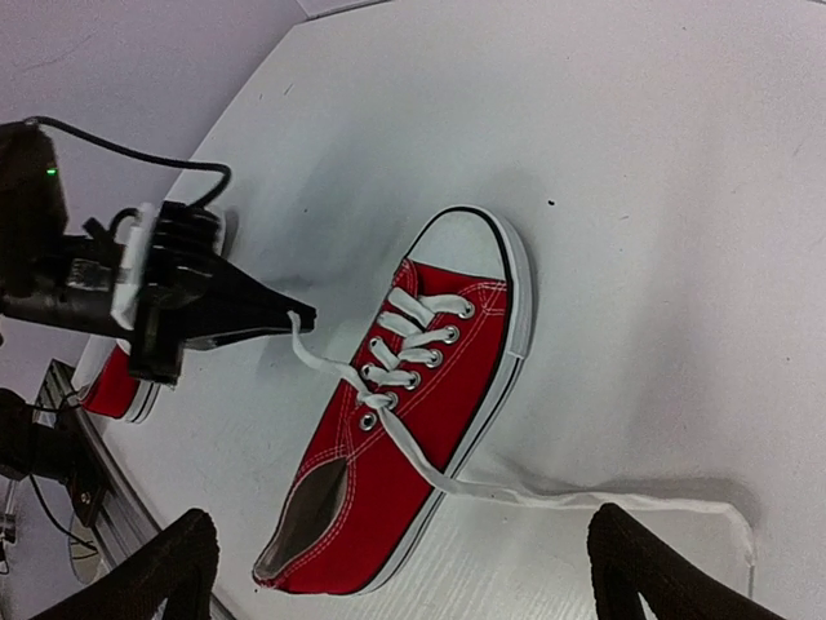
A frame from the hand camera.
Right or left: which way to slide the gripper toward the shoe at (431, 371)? right
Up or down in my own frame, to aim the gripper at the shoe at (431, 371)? down
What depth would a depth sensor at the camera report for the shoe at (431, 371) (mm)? ~225 millimetres
